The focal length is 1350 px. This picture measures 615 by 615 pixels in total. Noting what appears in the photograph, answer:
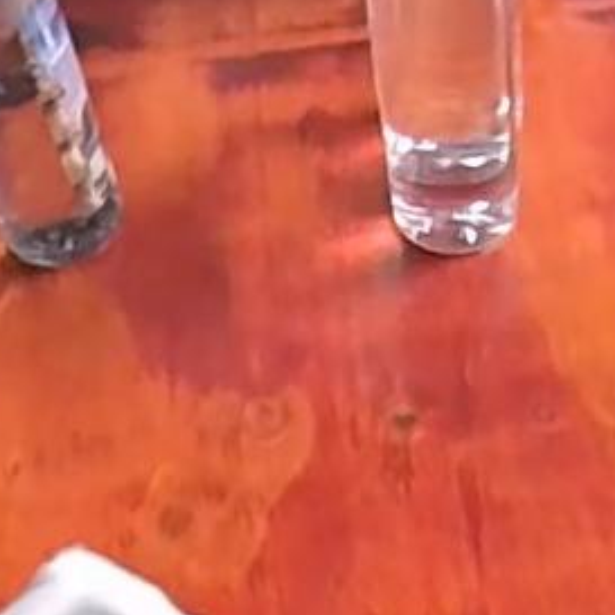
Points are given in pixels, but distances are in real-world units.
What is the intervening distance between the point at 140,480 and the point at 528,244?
190 millimetres

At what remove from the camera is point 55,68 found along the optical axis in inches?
21.53

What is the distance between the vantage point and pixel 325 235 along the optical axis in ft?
1.96

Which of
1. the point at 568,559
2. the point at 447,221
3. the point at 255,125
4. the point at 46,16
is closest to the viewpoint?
the point at 568,559

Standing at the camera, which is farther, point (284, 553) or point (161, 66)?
point (161, 66)

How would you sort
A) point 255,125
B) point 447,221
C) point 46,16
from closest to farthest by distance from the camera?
point 46,16, point 447,221, point 255,125

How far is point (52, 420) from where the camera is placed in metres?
0.55

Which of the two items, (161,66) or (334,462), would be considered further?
(161,66)

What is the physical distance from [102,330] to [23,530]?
0.10m

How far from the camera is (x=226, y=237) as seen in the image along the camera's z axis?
606mm

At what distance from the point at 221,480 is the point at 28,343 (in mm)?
116

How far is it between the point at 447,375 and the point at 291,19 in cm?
25.7

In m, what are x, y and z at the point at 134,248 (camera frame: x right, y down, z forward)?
(-0.077, -0.026, 0.611)

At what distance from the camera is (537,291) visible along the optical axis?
56.0 centimetres

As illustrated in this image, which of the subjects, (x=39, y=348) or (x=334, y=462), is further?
(x=39, y=348)

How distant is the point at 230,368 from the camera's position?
21.89 inches

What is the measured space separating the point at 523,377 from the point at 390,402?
0.05 meters

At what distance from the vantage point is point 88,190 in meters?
0.59

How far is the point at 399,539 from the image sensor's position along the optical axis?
491 mm

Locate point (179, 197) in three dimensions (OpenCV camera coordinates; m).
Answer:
(-0.059, -0.051, 0.629)

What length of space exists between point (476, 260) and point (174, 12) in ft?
0.80

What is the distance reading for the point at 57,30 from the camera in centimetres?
54.2

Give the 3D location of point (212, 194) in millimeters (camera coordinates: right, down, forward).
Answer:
(-43, -52, 627)
